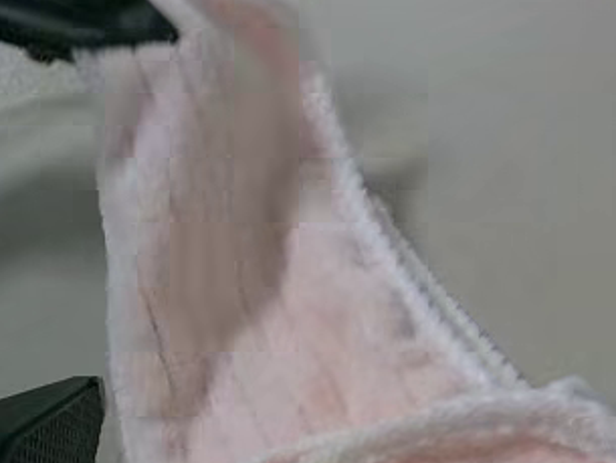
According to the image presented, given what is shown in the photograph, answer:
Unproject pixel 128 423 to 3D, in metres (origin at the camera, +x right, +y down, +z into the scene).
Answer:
(-0.057, 0.061, 0.248)

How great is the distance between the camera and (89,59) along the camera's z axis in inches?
11.54

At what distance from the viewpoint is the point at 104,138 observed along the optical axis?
0.961 feet

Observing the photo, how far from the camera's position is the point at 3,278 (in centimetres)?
32.4

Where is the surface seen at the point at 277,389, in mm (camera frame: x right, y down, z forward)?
(-9, 49, 245)

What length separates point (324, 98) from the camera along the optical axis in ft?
1.107

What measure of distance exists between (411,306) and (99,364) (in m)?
0.108

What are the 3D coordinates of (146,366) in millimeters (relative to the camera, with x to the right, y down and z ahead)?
(-53, 45, 258)

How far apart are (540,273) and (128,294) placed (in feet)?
0.458

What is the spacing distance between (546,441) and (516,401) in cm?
1.4

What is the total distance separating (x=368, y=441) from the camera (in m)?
0.209

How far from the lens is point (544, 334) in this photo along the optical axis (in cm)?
24.7

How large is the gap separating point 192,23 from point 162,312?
0.350 ft

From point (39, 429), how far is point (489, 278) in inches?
8.33

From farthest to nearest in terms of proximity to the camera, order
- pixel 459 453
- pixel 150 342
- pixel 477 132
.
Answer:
pixel 477 132, pixel 150 342, pixel 459 453

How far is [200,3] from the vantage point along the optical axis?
1.000 ft

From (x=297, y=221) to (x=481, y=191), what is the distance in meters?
0.071

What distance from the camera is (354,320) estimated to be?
0.260 metres

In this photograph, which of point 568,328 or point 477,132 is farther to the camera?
point 477,132

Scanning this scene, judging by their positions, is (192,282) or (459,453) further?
(192,282)

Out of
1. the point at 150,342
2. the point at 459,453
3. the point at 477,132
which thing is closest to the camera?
the point at 459,453

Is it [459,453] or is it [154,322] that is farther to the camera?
[154,322]

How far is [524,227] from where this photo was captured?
28.8 centimetres
